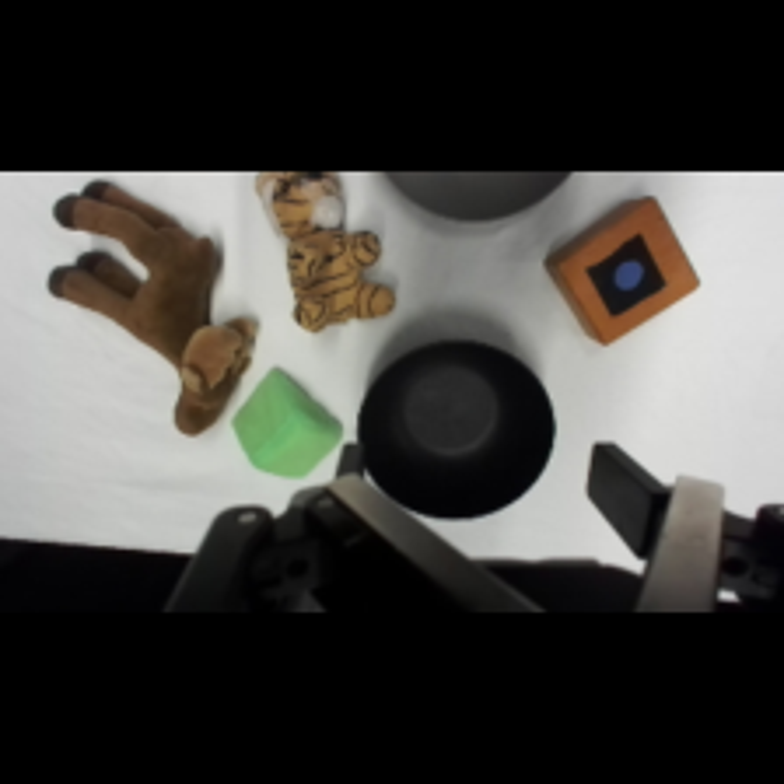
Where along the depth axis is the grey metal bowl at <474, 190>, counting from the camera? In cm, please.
About 36.4 cm.

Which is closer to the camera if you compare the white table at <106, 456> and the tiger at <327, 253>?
The tiger.

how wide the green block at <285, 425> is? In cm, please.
About 9.7 cm.

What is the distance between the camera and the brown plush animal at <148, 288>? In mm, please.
About 365 mm.

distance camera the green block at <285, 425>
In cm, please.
About 40.6 cm.

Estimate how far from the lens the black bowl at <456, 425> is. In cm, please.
About 44.4 cm.

